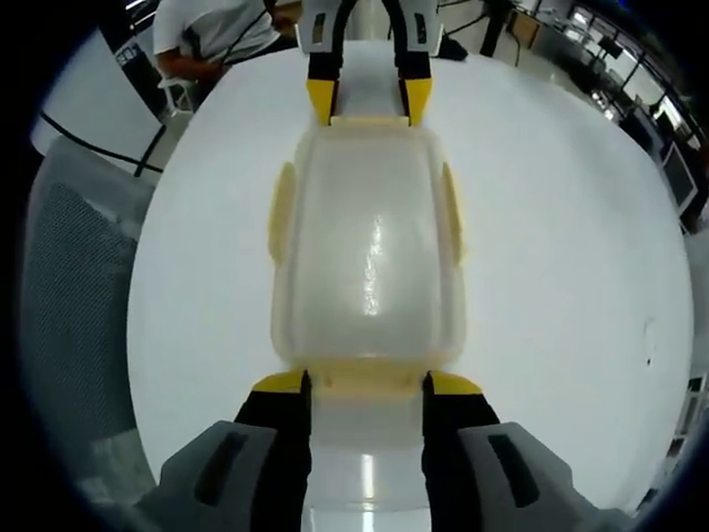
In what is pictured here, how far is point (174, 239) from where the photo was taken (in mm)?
151

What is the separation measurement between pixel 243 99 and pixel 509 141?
297 mm

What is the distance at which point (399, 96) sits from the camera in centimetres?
18.4

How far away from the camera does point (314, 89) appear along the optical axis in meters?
0.13

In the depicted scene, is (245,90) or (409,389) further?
(245,90)

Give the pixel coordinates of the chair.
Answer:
[72,288]

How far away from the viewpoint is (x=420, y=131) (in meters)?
0.17

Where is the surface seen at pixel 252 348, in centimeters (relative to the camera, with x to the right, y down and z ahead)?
(-6.9, 4.9, 12.8)

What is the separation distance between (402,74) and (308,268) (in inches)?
6.00

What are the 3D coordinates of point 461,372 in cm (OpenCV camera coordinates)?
(5.7, 6.1, 12.0)

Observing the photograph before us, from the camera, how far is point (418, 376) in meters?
0.12

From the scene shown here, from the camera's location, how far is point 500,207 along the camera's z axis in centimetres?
14.8

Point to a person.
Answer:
(211,28)

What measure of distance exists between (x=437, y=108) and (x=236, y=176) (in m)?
0.19

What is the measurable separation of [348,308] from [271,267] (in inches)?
2.19

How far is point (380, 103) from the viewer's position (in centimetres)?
18.1

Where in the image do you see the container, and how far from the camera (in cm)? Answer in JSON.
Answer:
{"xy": [368, 244], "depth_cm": 14.0}

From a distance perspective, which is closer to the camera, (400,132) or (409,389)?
(409,389)

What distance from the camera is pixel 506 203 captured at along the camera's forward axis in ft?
0.49

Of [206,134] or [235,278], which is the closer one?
[235,278]
